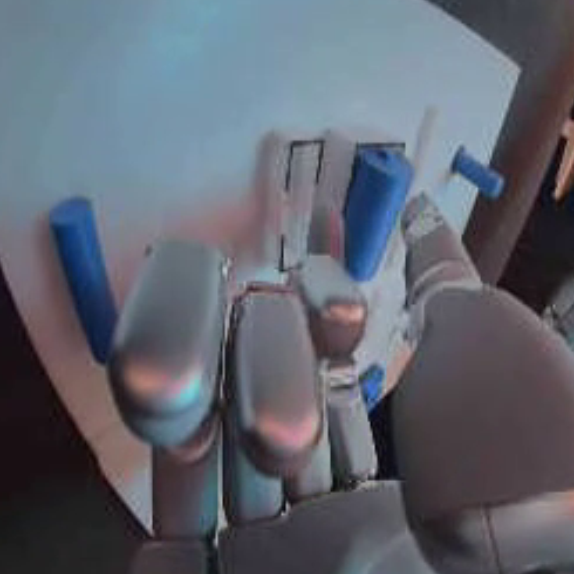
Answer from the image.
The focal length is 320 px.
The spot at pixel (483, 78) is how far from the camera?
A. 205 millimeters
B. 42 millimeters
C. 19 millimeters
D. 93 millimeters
A
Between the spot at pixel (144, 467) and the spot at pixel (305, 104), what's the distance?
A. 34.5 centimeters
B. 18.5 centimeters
B
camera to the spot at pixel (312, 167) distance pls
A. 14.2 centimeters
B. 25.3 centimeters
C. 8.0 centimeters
A
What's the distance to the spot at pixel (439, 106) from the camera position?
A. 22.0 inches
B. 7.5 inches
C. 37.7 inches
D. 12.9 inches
B
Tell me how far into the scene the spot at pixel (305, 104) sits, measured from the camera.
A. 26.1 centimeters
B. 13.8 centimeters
B
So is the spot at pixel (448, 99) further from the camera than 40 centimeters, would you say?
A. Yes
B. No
B
